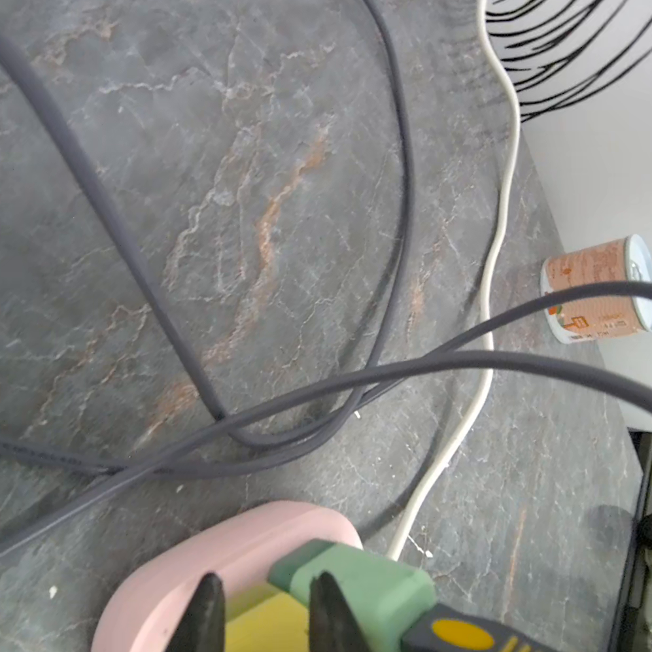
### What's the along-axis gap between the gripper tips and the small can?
Something like 25.6 centimeters.

